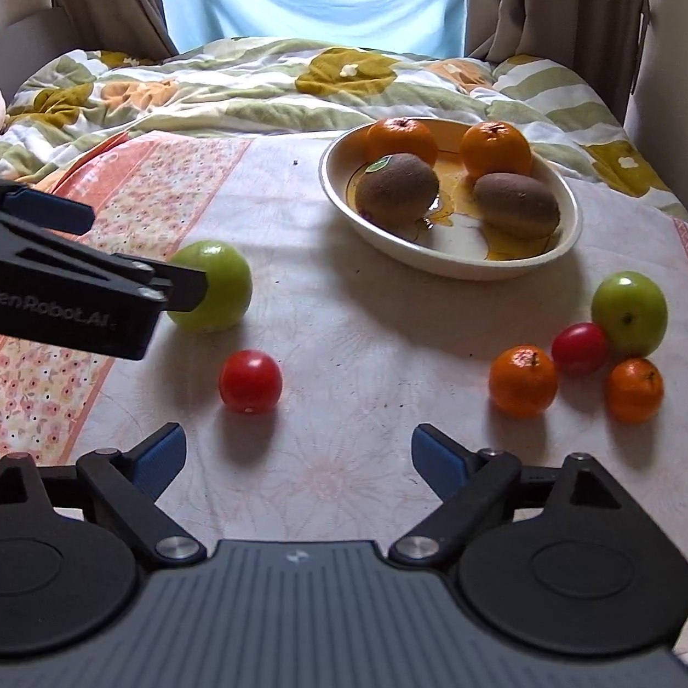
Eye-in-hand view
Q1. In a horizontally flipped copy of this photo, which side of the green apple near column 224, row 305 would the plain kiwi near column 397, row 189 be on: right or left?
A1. left

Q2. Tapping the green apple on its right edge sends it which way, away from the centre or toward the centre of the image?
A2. away from the centre

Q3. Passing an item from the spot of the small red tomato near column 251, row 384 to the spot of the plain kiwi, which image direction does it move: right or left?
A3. right

